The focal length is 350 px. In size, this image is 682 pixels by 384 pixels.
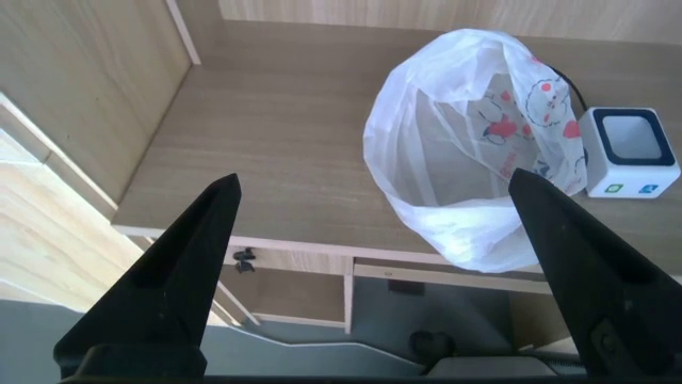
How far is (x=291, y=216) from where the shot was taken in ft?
1.480

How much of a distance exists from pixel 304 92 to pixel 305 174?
0.171m

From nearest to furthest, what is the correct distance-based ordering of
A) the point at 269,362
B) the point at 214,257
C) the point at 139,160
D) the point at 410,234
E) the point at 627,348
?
the point at 627,348
the point at 214,257
the point at 410,234
the point at 139,160
the point at 269,362

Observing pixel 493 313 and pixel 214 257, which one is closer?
pixel 214 257

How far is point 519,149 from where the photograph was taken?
51.2 cm

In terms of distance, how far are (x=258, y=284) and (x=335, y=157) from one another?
24.02 inches

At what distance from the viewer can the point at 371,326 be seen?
3.492ft

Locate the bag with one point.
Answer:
(468, 139)

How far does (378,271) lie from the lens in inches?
21.03

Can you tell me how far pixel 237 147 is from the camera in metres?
0.513

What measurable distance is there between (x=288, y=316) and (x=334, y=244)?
0.609 meters

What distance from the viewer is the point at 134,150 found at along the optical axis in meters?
0.488

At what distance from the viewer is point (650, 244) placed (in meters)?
0.439

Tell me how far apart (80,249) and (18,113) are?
1.017 ft

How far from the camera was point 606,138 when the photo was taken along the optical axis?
17.83 inches

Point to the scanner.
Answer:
(631, 153)

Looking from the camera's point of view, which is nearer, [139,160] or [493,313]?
[139,160]

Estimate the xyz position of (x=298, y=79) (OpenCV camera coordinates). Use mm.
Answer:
(-73, -207, 598)

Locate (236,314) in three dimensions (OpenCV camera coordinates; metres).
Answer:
(-0.293, 0.318, 0.971)
